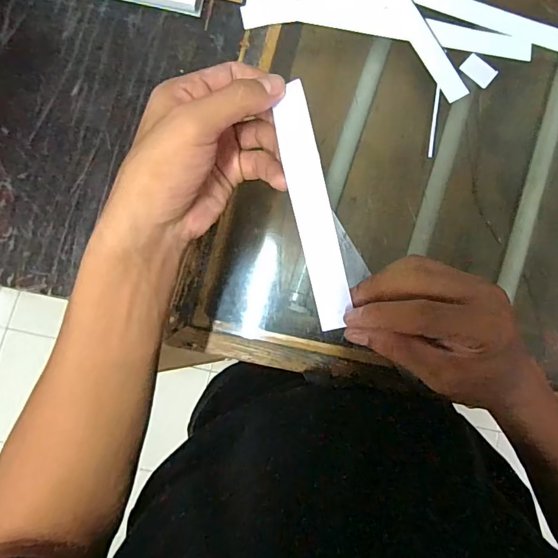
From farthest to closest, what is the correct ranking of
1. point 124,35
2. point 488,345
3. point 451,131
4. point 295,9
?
point 124,35
point 451,131
point 295,9
point 488,345

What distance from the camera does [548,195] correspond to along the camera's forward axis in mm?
552

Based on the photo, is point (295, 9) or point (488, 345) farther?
point (295, 9)

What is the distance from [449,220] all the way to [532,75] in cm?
25.4

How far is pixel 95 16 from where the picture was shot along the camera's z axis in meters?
0.629

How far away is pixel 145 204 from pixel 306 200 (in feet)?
0.297

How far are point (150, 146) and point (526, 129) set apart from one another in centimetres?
55.7

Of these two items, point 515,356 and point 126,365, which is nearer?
point 515,356

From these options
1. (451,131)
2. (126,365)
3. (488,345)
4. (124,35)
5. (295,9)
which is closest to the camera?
(488,345)

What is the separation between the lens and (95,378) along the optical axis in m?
0.287

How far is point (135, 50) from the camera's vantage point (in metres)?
0.622

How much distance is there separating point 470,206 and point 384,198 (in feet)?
0.393

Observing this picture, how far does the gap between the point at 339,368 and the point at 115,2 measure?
60.7cm

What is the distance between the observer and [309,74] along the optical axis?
569mm

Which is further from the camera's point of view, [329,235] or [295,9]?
[295,9]

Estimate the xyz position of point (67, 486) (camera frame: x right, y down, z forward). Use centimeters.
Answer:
(-12.6, 12.3, 30.2)

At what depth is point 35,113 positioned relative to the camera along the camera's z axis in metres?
0.624

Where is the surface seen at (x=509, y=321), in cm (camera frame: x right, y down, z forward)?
(13.8, 2.4, 24.5)

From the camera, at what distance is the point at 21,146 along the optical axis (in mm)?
628

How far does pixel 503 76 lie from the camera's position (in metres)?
0.554

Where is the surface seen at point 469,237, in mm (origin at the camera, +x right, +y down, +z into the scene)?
(256, -57, 547)

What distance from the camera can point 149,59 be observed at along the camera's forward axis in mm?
624

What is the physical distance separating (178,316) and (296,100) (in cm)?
27.2
